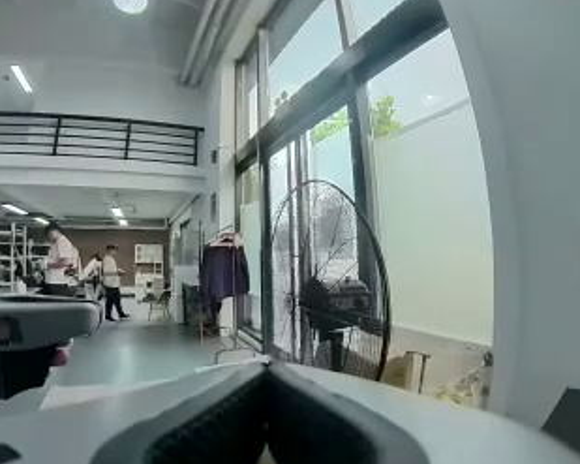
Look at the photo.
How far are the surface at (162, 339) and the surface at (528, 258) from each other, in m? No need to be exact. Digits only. 3.91
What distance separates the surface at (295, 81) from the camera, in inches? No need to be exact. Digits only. 107
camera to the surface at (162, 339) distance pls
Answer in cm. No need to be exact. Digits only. 347
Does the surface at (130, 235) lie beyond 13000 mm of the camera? no
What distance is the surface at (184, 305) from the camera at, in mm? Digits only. 4320
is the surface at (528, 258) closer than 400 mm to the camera no
